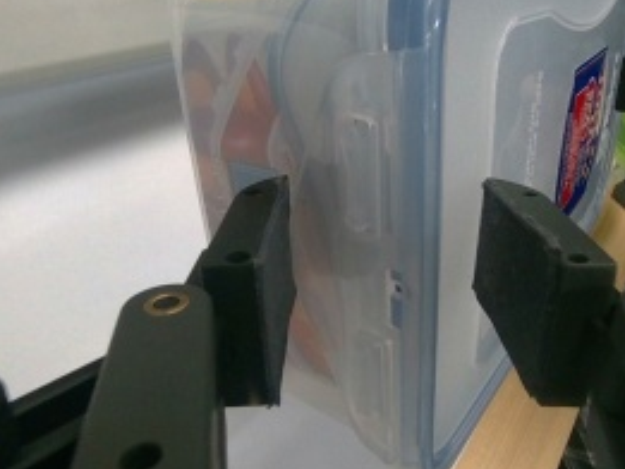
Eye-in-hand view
Which of the spot at x=190, y=333 and the spot at x=417, y=247 is at the greater distance from the camera?
A: the spot at x=190, y=333 B: the spot at x=417, y=247
-> B
The spot at x=278, y=412 is how far from the camera?
A: 347 millimetres B: 206 millimetres
-> B
Find the distance between the spot at x=341, y=297 and the camera.
A: 133 millimetres B: 247 millimetres
-> A
From the camera, how far is the spot at x=276, y=312?
A: 293 millimetres B: 163 millimetres C: 91 millimetres
-> C
What is the distance between the spot at x=341, y=297 and the spot at x=51, y=278, measured point to point?
A: 36 millimetres B: 67 millimetres C: 20 millimetres D: 122 millimetres
-> D
Hey, which is nearer the camera, the spot at x=408, y=369 or the spot at x=51, y=278?
A: the spot at x=408, y=369 B: the spot at x=51, y=278
-> A
Kindly provide the distance between the spot at x=190, y=333 and the spot at x=408, y=369.
A: 120 millimetres B: 68 millimetres
-> B
